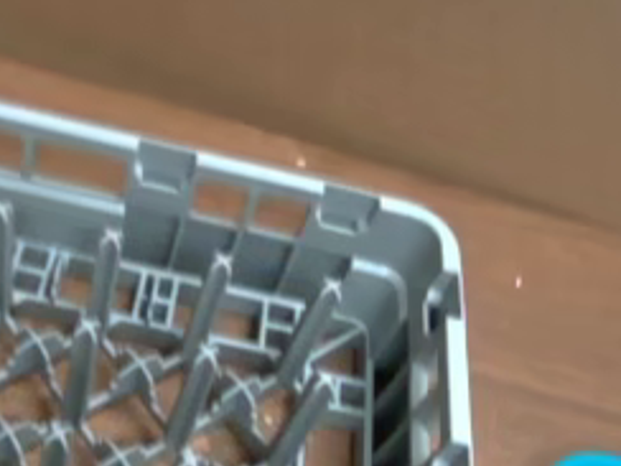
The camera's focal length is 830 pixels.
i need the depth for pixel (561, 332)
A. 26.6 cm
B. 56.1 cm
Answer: B
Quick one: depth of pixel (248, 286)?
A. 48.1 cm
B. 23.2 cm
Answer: A
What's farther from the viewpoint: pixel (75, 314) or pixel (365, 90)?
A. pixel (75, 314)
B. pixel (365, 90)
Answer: B
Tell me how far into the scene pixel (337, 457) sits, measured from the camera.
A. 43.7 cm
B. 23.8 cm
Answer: A
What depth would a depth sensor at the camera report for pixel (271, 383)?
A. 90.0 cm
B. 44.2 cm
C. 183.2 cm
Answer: B
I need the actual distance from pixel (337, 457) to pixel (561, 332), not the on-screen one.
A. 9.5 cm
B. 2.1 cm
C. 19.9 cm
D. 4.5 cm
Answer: C
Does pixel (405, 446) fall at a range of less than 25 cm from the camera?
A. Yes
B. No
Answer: B
